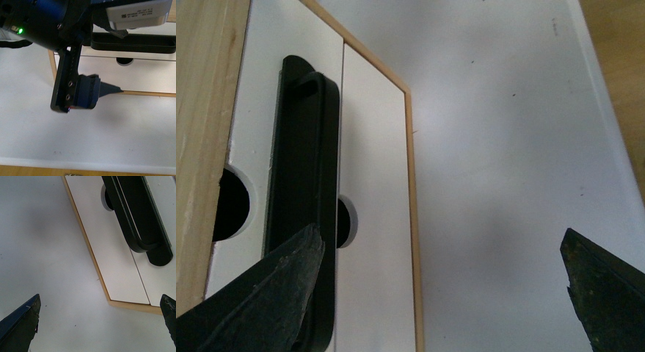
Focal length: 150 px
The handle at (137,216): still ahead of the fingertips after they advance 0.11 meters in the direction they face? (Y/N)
N.
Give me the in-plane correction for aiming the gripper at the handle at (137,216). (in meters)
0.045 meters right and 0.038 meters up, then it's aligned.
